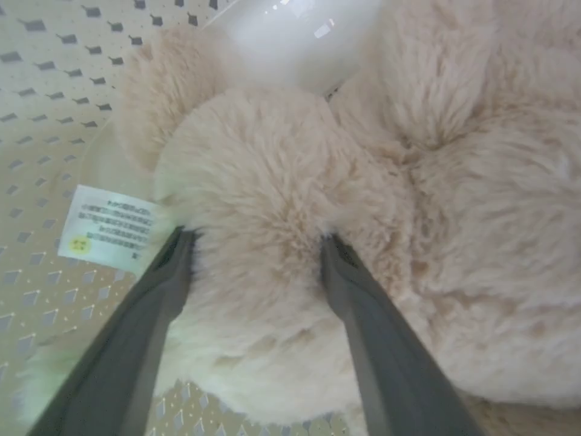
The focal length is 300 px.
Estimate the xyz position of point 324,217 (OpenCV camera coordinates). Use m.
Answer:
(0.010, 0.000, 0.093)

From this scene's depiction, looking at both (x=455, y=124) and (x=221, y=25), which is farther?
(x=221, y=25)

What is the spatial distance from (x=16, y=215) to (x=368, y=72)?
16.5 centimetres

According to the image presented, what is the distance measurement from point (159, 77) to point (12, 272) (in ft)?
0.360

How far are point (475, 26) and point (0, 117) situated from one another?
0.532 feet

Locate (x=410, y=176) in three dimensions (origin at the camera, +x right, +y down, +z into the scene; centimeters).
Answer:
(3.9, -1.4, 10.1)

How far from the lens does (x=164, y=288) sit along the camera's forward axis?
0.072m

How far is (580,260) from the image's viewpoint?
7.7 cm

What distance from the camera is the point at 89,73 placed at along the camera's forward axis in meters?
0.108

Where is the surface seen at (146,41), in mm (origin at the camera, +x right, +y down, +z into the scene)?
(-61, -75, 117)

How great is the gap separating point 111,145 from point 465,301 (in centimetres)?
17.7

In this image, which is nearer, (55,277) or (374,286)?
(374,286)

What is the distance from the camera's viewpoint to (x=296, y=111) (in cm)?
9.5

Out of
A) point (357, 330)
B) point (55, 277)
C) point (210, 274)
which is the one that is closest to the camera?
point (357, 330)

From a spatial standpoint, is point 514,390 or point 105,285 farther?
point 105,285

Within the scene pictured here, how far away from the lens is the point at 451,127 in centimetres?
10.0

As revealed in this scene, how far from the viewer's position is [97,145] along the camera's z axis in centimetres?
15.1

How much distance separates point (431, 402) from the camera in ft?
0.174

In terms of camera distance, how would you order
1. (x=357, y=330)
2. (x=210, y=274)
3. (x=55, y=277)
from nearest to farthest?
(x=357, y=330) → (x=210, y=274) → (x=55, y=277)

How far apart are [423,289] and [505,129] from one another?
5.4cm

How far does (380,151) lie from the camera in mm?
104

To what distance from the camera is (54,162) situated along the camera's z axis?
0.437 feet

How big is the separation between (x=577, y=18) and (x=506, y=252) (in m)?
0.094
